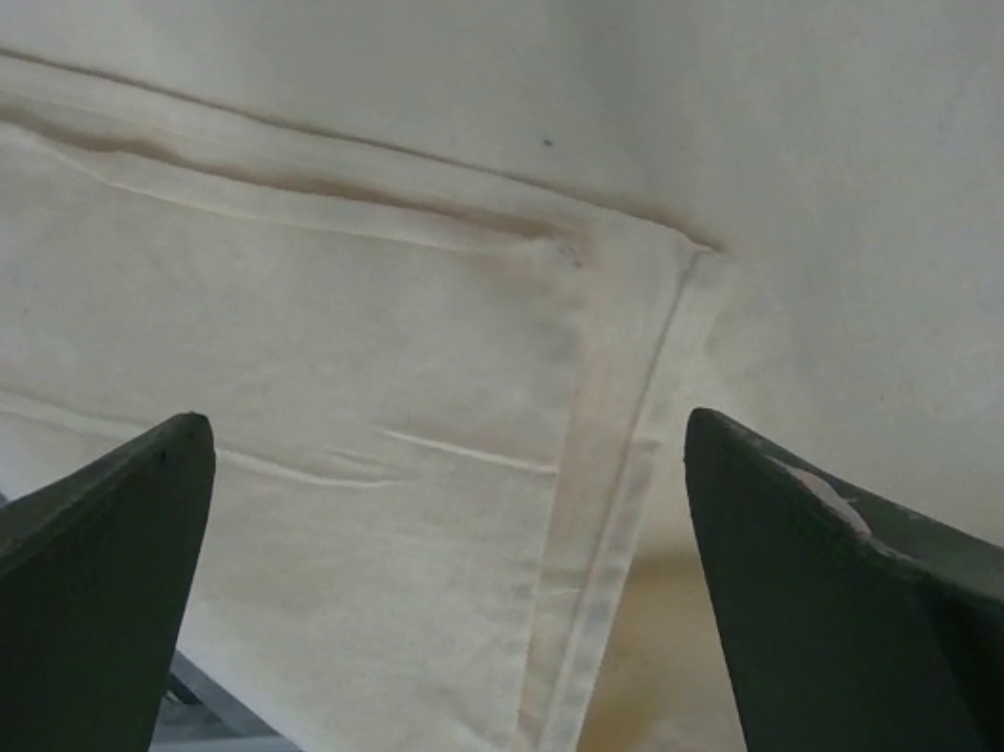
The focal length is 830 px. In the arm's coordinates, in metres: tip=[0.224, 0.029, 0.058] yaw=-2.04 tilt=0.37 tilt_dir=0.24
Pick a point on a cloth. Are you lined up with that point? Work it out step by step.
Cloth: pixel (878, 67)
Where the gripper would land: (496, 291)
Error right in the picture ≈ 0.067 m
Error up in the picture ≈ 0.055 m
Picture right, in the arm's axes = (cos(yaw), sin(yaw)) = (cos(-2.04), sin(-2.04)) = (-0.452, -0.892)
Picture up, in the arm's axes = (-sin(yaw), cos(yaw)) = (0.892, -0.452)
Move = error right × picture right + error up × picture up = 0.067 × (-0.452, -0.892) + 0.055 × (0.892, -0.452) = (0.019, -0.085) m
New position = tip + move = (0.224, 0.029) + (0.019, -0.085) = (0.243, -0.056) m
Distance to move = √(0.019² + (-0.085)²) = 0.087 m
Lined up (within 0.02 m)? 0.087 ≥ 0.02, so no
